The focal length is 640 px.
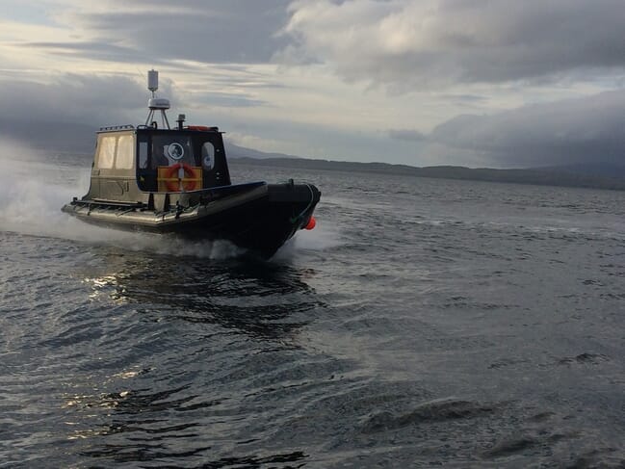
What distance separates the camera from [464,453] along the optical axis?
593 centimetres

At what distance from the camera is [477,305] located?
505 inches

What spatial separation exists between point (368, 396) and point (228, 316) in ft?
13.6

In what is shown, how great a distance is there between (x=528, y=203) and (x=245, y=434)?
212 ft

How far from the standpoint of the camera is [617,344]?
1046 centimetres

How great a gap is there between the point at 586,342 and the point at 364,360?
421 centimetres

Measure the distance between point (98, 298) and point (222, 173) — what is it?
715 cm

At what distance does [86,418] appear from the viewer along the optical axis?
6342mm

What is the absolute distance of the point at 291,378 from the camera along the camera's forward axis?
7789 mm

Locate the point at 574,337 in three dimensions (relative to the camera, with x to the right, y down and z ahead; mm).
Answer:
(4377, 1722, 10761)

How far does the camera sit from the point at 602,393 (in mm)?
7878

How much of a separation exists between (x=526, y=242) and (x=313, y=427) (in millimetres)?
21731

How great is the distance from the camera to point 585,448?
619 cm

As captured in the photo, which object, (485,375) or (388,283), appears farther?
(388,283)

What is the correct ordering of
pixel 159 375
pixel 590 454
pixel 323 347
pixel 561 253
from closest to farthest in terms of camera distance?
pixel 590 454 → pixel 159 375 → pixel 323 347 → pixel 561 253

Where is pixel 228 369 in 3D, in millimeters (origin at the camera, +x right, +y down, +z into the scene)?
(-1044, 1680, 8023)

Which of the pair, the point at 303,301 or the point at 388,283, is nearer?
the point at 303,301

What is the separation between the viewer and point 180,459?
18.2 feet

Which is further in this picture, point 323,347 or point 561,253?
point 561,253

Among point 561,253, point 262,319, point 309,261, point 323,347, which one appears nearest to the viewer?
point 323,347

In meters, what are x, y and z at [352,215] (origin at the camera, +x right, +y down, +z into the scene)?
(2.24, -1.07, 35.63)

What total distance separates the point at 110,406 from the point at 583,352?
6.96m

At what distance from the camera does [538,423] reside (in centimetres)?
674
